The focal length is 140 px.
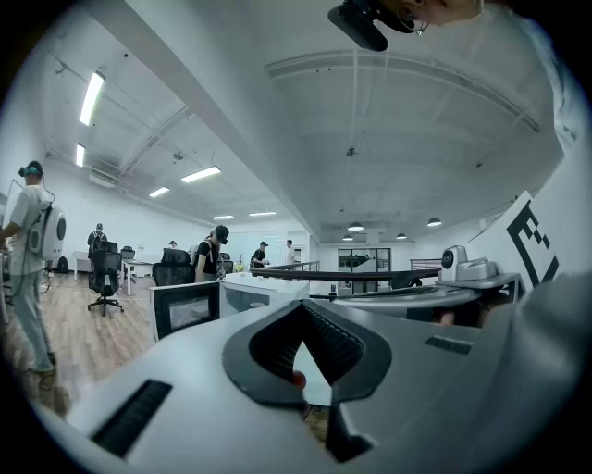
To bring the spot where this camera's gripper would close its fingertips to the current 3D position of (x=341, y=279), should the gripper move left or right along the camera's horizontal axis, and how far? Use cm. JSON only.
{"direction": "right", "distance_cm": 41.5}

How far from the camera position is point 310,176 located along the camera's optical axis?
3.687 meters

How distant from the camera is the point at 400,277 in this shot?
0.681 meters

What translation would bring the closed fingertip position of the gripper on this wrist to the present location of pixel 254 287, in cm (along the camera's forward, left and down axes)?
(48.3, 19.3, 18.9)

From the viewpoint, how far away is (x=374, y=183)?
369.5 centimetres

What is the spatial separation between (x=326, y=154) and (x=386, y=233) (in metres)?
4.731

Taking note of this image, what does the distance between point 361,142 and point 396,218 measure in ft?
15.172

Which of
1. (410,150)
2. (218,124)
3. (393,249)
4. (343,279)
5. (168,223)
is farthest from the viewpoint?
(393,249)

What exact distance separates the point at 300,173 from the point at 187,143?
8.954 feet

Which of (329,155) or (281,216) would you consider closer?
(329,155)

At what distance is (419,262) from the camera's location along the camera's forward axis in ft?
15.240

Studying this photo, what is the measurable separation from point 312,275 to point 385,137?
297.1 centimetres

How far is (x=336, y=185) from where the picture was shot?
4017 millimetres

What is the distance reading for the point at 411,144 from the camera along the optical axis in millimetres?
2138

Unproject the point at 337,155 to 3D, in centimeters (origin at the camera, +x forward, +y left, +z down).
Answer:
(284.0, -93.8, -179.2)

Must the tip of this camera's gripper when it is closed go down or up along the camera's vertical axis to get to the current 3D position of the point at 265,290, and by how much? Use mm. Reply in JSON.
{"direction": "down", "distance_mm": 192}

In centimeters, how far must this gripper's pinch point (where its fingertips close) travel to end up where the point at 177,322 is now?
65.9

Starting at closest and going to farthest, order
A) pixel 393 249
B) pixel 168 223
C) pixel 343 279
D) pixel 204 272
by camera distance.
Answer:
pixel 343 279, pixel 204 272, pixel 168 223, pixel 393 249

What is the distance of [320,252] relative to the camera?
645.8cm

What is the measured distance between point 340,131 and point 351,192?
7.631 feet

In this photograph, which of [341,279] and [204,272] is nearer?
[341,279]

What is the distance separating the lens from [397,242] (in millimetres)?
5426

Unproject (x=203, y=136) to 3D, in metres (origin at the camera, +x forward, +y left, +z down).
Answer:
(2.264, 1.939, -2.062)

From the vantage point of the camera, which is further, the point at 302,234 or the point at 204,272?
the point at 302,234

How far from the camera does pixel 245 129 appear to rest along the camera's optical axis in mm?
1020

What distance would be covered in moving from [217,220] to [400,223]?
847.1 centimetres

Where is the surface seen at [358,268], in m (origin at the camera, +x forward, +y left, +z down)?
(5.807, -2.799, 1.565)
